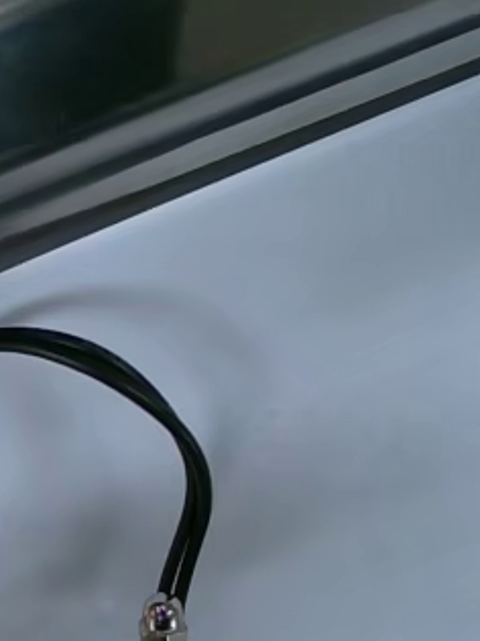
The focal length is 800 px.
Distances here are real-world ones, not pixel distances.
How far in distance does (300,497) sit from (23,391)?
0.140 ft

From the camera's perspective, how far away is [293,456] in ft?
0.372

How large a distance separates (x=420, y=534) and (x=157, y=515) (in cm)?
4.1

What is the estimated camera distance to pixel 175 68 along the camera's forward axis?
0.067 metres

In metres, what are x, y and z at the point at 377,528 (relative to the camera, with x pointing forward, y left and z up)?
(0.120, -0.021, -0.031)

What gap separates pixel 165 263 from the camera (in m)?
0.101

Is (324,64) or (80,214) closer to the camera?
(324,64)

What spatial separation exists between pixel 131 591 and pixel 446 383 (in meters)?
0.054

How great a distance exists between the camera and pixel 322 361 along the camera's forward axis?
110 millimetres

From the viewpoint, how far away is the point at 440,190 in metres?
0.106

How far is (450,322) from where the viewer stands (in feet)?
0.368

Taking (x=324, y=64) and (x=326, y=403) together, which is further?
(x=326, y=403)

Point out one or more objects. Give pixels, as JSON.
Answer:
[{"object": "black cable", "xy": [192, 467]}]

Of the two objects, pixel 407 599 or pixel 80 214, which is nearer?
pixel 80 214

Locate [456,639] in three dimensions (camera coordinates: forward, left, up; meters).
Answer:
(0.131, -0.036, -0.052)

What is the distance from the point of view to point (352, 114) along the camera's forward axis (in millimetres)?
100

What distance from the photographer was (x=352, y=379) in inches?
4.40

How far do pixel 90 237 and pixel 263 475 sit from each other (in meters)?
0.042
